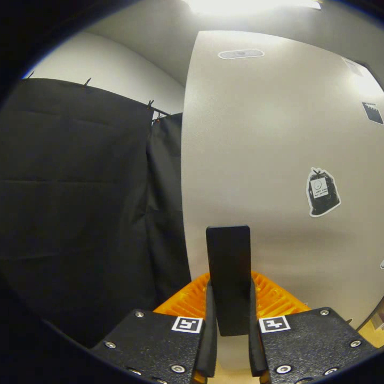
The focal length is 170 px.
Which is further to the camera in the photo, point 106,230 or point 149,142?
point 149,142

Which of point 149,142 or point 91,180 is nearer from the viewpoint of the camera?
point 91,180

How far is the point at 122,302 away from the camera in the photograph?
73.7cm

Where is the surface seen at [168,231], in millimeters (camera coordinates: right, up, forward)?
(-133, -243, 929)

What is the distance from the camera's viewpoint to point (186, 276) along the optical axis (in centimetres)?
84.2

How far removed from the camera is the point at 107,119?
952 mm

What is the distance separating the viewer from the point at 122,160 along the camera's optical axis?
1.018m

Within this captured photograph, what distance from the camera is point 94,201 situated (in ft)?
2.733

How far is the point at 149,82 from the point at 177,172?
1542mm

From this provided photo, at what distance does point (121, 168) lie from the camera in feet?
3.271

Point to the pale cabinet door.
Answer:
(263, 160)

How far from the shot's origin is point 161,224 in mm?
955

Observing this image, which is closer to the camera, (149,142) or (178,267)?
(178,267)

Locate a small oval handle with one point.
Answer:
(240, 54)

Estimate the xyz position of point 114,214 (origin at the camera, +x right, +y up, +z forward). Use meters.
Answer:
(-0.435, -0.134, 0.899)

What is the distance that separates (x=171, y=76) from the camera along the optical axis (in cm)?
204.3

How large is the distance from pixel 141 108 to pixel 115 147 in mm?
485

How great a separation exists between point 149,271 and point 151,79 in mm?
2231

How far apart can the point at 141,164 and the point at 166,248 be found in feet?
2.012
